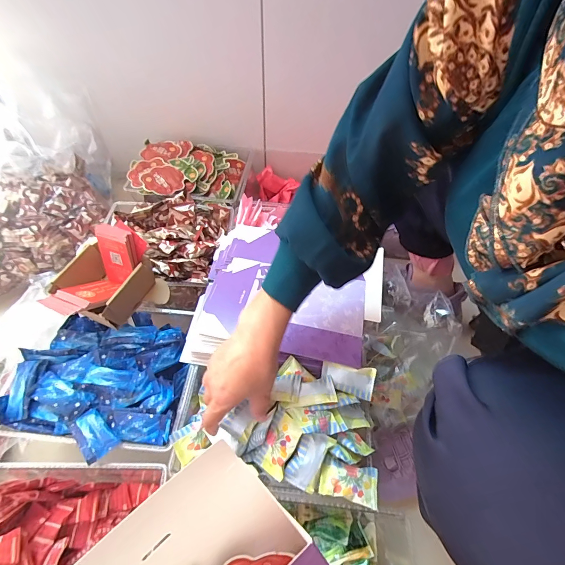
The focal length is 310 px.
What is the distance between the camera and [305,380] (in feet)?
1.34

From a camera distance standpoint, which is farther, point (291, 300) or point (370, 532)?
point (370, 532)

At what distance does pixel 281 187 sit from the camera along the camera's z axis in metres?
0.79

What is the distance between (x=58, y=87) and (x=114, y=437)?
29.47 inches

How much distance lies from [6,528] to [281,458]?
34.4cm

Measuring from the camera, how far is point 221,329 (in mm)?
431

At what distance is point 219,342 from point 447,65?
372 millimetres

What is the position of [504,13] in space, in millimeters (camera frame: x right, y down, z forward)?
(122, -147, 169)

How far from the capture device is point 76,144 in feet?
2.32

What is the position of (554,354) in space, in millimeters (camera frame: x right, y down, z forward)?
(164, 43, 185)

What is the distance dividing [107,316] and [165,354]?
103 millimetres

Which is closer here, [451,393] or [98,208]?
[451,393]

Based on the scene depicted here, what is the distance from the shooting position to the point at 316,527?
1.378ft

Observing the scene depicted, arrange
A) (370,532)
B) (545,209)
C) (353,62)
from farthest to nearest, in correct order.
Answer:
1. (353,62)
2. (370,532)
3. (545,209)

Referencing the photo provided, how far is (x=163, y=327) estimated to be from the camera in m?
0.52

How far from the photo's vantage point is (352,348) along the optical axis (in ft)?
1.37

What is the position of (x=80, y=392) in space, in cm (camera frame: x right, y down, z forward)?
(-27.4, 14.9, 41.7)

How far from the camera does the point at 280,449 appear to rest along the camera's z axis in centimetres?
36.3

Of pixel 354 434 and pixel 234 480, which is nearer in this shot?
pixel 234 480

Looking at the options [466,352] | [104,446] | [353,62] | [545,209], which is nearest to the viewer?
[545,209]

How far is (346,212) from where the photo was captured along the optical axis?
314 mm

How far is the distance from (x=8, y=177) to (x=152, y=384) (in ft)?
1.86

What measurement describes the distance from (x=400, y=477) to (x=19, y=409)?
21.18 inches
